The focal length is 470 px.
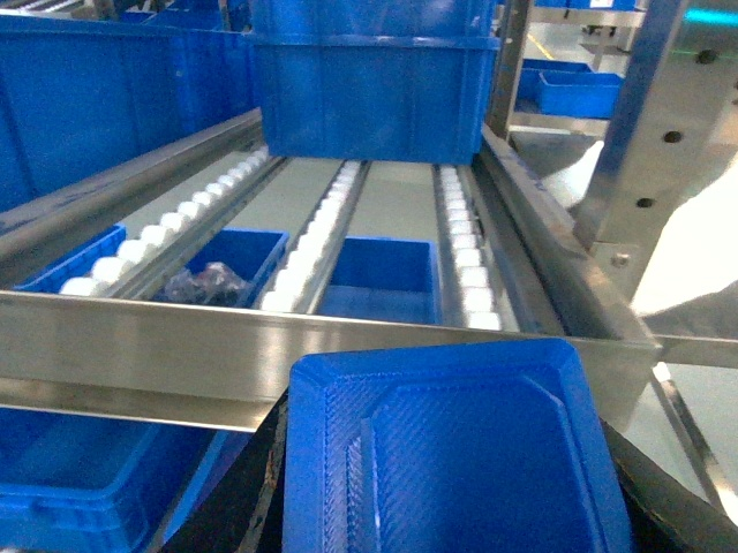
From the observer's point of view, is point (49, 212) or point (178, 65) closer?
point (49, 212)

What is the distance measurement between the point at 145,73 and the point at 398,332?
0.570m

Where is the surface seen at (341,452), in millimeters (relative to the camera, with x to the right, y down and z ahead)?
(-5, 23, 64)

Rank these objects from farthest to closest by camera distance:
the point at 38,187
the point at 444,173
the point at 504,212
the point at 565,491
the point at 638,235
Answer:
the point at 444,173 > the point at 504,212 > the point at 38,187 > the point at 638,235 > the point at 565,491

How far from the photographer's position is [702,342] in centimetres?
45.6

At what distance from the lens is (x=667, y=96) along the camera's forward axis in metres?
0.297

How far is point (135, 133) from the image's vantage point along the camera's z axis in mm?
613

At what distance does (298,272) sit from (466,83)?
16.06 inches

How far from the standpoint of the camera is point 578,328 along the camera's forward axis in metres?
0.324

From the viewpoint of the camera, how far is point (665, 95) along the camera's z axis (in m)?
0.297

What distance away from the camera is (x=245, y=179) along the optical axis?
2.072 feet

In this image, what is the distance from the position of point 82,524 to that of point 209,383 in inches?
19.84

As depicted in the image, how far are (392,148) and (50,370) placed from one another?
0.526 meters

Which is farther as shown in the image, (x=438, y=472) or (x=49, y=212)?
(x=49, y=212)

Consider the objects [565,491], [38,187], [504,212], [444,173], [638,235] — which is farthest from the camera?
[444,173]

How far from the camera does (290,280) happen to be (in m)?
0.368

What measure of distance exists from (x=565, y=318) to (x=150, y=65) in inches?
24.57

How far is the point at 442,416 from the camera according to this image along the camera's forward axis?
0.217ft

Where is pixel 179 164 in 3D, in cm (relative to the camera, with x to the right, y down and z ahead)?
(-26.4, -16.5, 61.5)

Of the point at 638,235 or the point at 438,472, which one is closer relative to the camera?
the point at 438,472

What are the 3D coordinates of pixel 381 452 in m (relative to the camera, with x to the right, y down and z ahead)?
(0.000, 0.022, 0.064)

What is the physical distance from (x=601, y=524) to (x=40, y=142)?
566 mm

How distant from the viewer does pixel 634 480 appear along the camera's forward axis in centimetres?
6.6
